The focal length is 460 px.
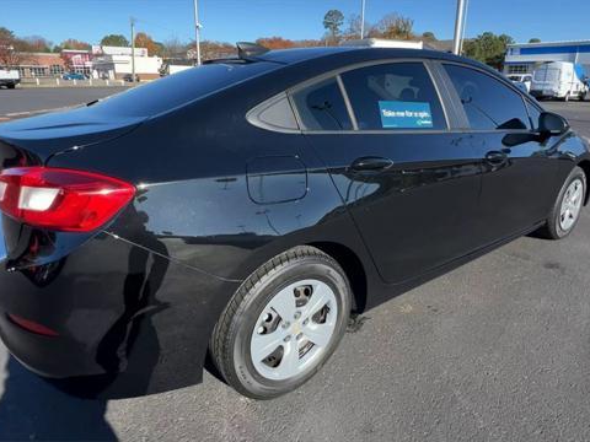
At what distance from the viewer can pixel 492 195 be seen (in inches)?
122

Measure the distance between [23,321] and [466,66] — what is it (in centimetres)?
289

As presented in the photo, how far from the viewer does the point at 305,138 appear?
2.09 m

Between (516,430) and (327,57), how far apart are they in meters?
1.97

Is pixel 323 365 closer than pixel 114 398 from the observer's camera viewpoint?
No

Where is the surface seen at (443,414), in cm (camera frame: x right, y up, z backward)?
(69, -90, -217)

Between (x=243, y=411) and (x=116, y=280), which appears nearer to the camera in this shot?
(x=116, y=280)

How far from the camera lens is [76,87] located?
42541 millimetres

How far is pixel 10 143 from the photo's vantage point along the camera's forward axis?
5.96 ft

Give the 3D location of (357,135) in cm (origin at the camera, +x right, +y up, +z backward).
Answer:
(30, 42, -228)

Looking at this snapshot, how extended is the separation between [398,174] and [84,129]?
150 centimetres

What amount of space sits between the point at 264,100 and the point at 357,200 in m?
0.64

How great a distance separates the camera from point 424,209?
261 cm

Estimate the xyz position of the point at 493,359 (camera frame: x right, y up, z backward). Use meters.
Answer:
(1.09, -0.76, -2.58)

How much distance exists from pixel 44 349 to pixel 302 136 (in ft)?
4.42

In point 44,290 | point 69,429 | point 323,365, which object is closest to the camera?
point 44,290

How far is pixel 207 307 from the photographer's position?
1.84 metres

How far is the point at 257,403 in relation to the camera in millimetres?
2247

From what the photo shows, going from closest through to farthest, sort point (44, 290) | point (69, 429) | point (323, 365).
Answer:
point (44, 290)
point (69, 429)
point (323, 365)

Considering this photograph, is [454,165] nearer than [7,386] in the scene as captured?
No

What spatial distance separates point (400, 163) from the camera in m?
2.41

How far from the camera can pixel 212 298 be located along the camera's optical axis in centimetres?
184

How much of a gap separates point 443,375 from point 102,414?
1.70m
